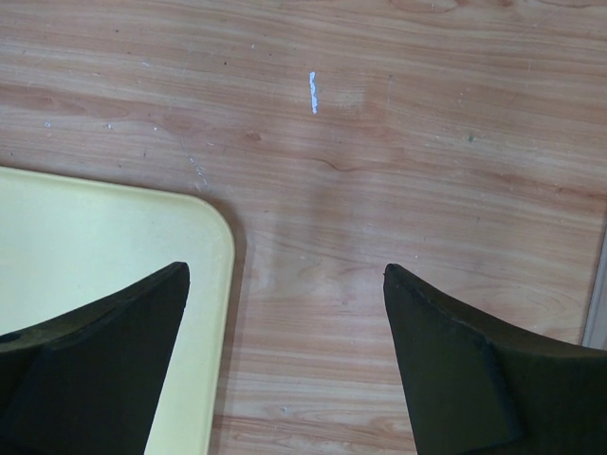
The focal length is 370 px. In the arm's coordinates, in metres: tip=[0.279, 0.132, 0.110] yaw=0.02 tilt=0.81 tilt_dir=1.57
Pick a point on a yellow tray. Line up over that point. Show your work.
Yellow tray: pixel (81, 239)
Where the gripper would land: (287, 245)
Offset right in the picture ≈ -0.136 m
Offset up in the picture ≈ 0.004 m
Picture right, in the arm's axes = (cos(yaw), sin(yaw)) = (cos(0.02), sin(0.02)) = (1.000, 0.020)
Picture up, in the arm's axes = (-sin(yaw), cos(yaw)) = (-0.020, 1.000)
Move = offset right × picture right + offset up × picture up = -0.136 × (1.000, 0.020) + 0.004 × (-0.020, 1.000) = (-0.136, 0.001) m
New position = tip + move = (0.279, 0.132) + (-0.136, 0.001) = (0.143, 0.133) m
Distance to move = √((-0.136)² + 0.001²) = 0.136 m
Lined up already (within 0.02 m)? 0.136 ≥ 0.02, so no
